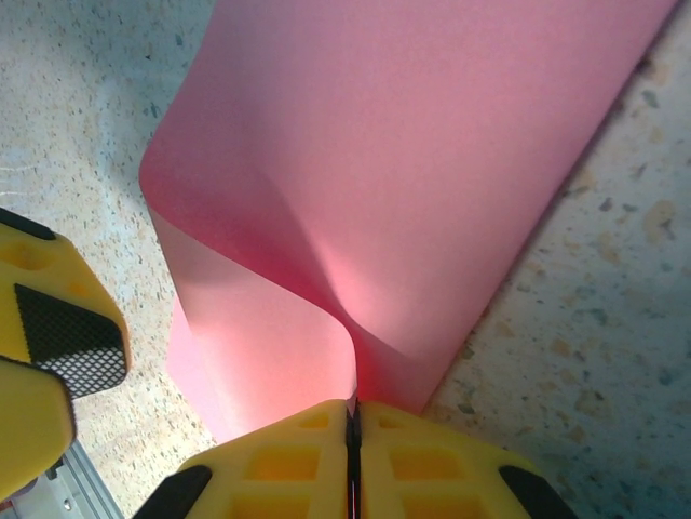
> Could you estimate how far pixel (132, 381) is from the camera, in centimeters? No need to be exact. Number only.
20
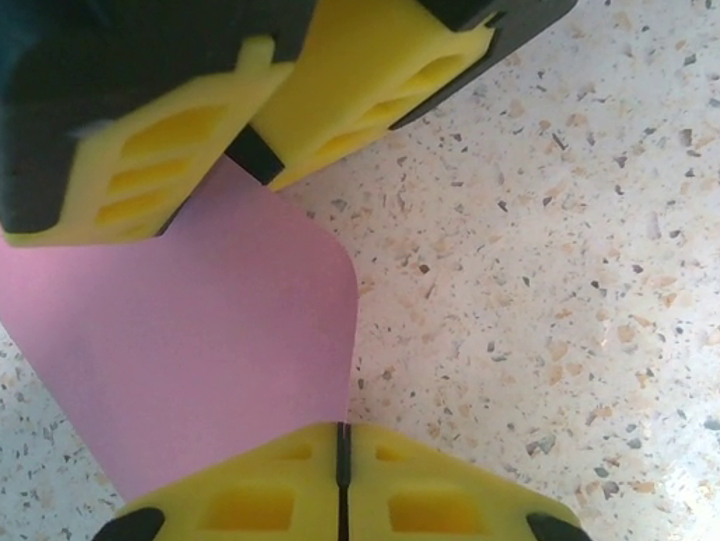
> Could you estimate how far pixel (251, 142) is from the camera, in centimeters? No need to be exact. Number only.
10
